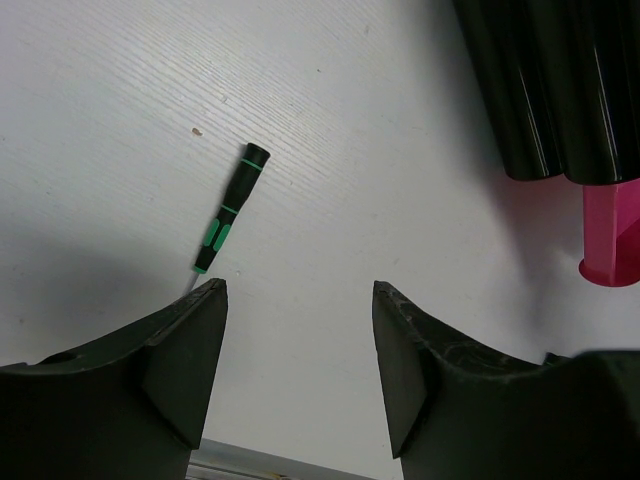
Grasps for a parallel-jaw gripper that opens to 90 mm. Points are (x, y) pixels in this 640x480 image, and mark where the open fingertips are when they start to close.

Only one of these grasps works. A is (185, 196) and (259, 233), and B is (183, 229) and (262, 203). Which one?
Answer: A

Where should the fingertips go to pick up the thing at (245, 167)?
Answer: [[204, 200], [249, 220]]

